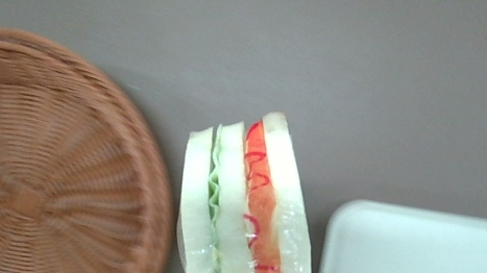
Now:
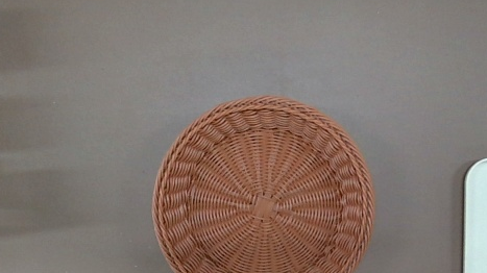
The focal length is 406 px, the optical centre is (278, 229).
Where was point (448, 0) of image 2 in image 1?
out of view
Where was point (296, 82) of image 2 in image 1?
[104, 28]
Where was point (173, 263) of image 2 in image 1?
out of view
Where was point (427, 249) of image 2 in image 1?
out of view
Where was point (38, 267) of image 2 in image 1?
out of view
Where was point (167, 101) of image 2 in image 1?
out of view
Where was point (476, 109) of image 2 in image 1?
[364, 125]
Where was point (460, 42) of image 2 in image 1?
[357, 20]
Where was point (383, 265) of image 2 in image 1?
out of view
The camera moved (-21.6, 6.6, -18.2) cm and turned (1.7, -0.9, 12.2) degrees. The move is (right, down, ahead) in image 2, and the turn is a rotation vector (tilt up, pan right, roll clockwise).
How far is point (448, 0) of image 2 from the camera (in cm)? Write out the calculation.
Match in image 1: out of view, so can't triangulate
Depth by eye ≈ 54.9 cm
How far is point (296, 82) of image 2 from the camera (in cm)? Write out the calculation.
Match in image 1: (104, 28)
Lens distortion: small
With the camera's turn undone = (104, 28) rotated by (-1.7, 0.9, -12.2) degrees = (77, 84)
Disparity in x = 77 − 296 = -219 px
Pixels from centre = 77 − 278 = -201 px
Depth = (focal length × move right − pixels from centre × move ahead) ÷ disparity = (406 × (-21.6) − (-201) × (-18.2)) ÷ (-219) = (-8769.6 − 3658.2) ÷ (-219) = -12427.8 ÷ (-219) = 56.7 cm
